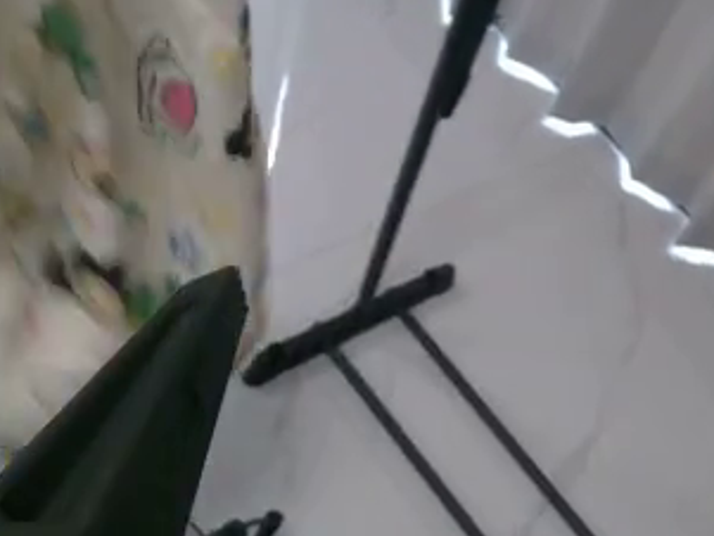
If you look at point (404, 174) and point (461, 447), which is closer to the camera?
point (404, 174)

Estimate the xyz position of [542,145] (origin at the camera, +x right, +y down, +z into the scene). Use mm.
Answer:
(397, -262, 1617)

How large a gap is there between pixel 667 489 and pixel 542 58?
999 mm

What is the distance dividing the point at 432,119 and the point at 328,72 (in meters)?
0.748

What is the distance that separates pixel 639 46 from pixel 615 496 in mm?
904

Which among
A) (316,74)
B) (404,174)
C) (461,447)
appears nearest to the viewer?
(404,174)

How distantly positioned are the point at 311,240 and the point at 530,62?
0.757 meters

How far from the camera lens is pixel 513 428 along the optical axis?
3.917 ft

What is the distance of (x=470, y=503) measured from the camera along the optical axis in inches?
43.37

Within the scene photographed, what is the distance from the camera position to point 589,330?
134.2 cm

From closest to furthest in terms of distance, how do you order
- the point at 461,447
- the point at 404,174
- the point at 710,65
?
the point at 404,174 < the point at 461,447 < the point at 710,65

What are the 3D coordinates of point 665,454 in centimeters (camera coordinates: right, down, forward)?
(51.7, 31.3, 122.0)

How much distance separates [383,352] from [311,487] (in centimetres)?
25.4

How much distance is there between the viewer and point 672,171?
60.90 inches

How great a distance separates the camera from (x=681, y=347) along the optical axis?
1364 millimetres

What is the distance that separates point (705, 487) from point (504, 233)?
0.581 meters

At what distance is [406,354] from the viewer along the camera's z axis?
1.234 meters

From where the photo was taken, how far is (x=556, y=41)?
1.668 m

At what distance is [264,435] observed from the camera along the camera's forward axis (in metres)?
1.104

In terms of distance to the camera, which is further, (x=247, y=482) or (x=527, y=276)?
(x=527, y=276)

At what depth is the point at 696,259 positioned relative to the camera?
59.34 inches

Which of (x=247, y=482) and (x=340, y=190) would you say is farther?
(x=340, y=190)

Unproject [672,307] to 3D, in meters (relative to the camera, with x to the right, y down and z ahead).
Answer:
(0.612, 0.074, 1.419)
